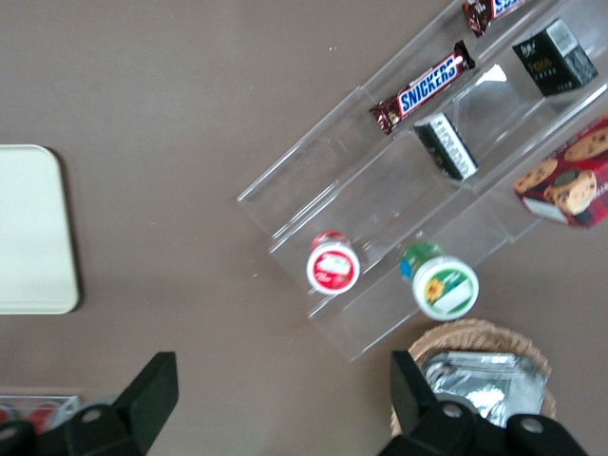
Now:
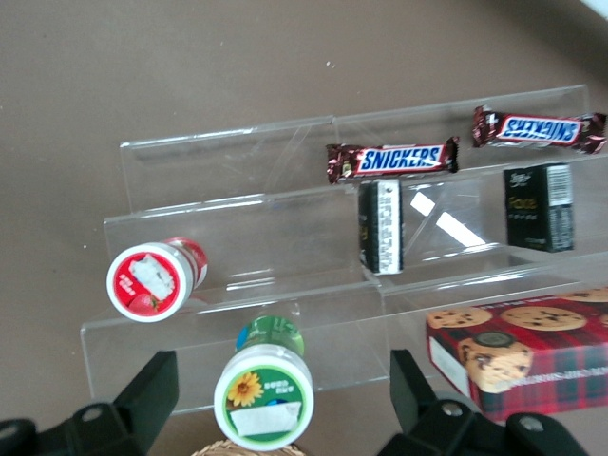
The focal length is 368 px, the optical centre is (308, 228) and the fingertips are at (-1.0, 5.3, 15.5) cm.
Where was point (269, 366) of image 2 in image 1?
[439, 270]
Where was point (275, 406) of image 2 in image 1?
[454, 289]
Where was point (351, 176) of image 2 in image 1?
[399, 121]
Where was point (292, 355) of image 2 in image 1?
[448, 257]
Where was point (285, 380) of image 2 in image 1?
[452, 272]
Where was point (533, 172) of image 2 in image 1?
[536, 39]
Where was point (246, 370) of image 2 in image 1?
[428, 280]
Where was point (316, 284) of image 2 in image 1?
[425, 210]
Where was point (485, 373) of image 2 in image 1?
[570, 203]
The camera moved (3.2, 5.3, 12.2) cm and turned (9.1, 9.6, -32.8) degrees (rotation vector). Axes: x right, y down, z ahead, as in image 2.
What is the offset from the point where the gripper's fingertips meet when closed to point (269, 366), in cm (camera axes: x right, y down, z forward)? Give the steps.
In image 1: (439, 270)
Lens distortion: small
Without the rotation = (439, 270) rotated by (-9.1, -9.6, 32.8) degrees = (320, 374)
Shift in x = 320 - 269 = 51 px
Pixels from centre = 320 - 308 = 12 px
Depth = (focal length × move right - pixels from centre × move ahead) / shift = (368 × 3.2 - 12 × 12.2) / 51 = (1177.6 - 146.4) / 51 = 1031.2 / 51 = 20.2 cm
Right of the camera = (x - centre x) × depth / focal length = (269 - 308) × 20.2 / 368 = -2.1 cm
Down from the camera = (y - centre y) × depth / focal length = (366 - 228) × 20.2 / 368 = 7.6 cm
From the fingertips = (right, down, depth) - fingertips = (-2.1, 7.6, 20.2) - (-1.0, 5.3, 15.5) = (-1.1, 2.3, 4.7) cm
Between the fingers? no
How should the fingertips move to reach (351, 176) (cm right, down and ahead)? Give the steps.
In image 1: (399, 121)
Lens distortion: small
Without the rotation = (399, 121) rotated by (-9.1, -9.6, 32.8) degrees = (362, 227)
Shift in y = 227 - 176 = 51 px
Pixels from centre = 227 - 228 = -1 px
Depth = (focal length × move down - pixels from centre × move ahead) / shift = (368 × 5.3 - (-1) × 12.2) / 51 = (1950.4 - (-12.2)) / 51 = 1962.6 / 51 = 38.5 cm
Right of the camera = (x - centre x) × depth / focal length = (351 - 308) × 38.5 / 368 = 4.5 cm
Down from the camera = (y - centre y) × depth / focal length = (176 - 228) × 38.5 / 368 = -5.4 cm
From the fingertips = (right, down, depth) - fingertips = (4.5, -5.4, 38.5) - (-1.0, 5.3, 15.5) = (5.5, -10.7, 23.0) cm
Between the fingers? no
